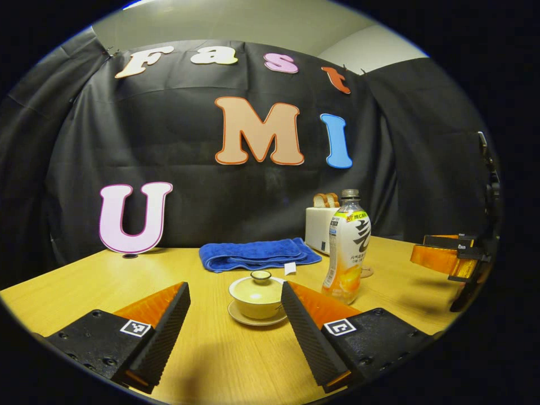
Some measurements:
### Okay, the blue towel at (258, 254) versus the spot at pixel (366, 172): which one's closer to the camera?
blue towel at (258, 254)

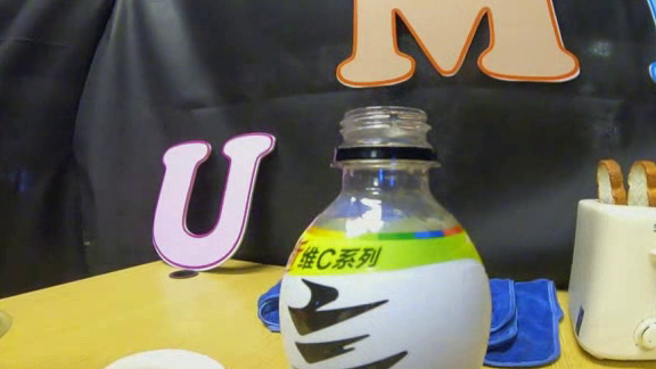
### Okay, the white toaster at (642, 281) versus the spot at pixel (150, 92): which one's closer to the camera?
white toaster at (642, 281)

